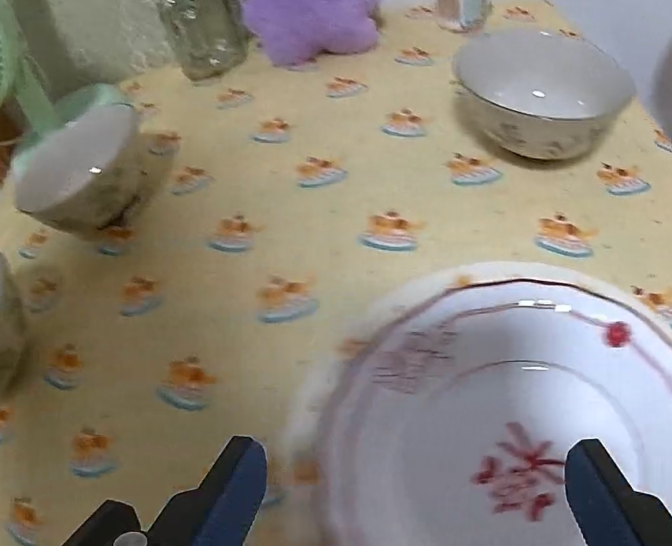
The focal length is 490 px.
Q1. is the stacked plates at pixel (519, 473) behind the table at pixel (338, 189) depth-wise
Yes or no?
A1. No.

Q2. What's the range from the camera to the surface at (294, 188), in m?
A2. 0.366 m.

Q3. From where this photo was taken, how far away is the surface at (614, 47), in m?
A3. 0.570 m.

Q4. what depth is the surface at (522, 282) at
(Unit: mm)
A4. 220 mm.

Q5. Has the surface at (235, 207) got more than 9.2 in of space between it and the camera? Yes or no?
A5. Yes.

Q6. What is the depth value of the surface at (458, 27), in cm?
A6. 47.4 cm.

